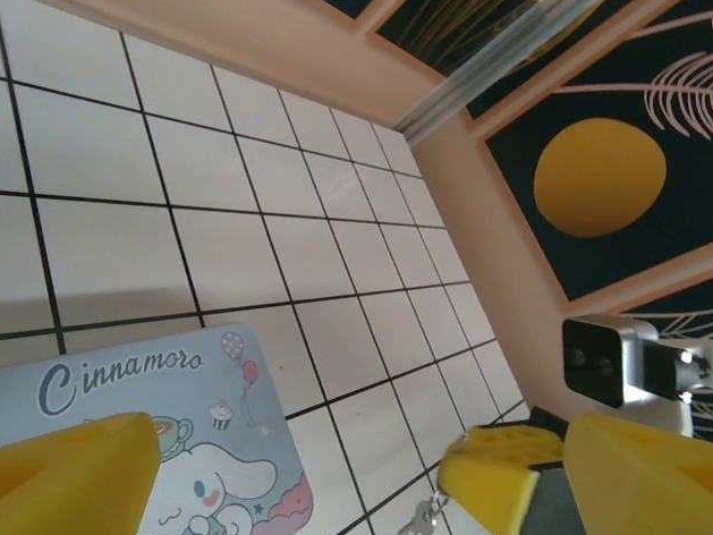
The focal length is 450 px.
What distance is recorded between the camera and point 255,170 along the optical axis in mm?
484

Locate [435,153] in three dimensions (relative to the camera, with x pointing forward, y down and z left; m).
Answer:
(0.835, -0.212, -0.147)

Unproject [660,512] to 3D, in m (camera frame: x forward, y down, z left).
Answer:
(0.067, 0.037, -0.046)

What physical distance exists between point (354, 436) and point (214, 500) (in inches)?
7.92

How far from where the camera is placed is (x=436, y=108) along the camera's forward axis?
0.81 m

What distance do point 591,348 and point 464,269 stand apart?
52.9cm

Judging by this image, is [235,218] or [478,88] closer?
[235,218]

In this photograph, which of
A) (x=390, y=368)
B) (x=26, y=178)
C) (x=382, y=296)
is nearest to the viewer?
(x=26, y=178)

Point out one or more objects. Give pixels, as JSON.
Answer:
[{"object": "small silver key", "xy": [419, 518]}]

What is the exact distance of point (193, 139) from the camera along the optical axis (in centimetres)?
43.9

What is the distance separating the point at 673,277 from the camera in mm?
612

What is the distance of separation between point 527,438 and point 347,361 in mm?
249

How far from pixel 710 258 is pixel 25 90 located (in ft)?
2.53

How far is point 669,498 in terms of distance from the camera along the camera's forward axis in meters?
0.07

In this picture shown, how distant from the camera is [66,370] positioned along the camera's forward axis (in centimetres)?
20.7

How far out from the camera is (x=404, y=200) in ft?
2.31

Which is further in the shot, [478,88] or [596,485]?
[478,88]

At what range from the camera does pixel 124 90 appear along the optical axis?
40.4 cm
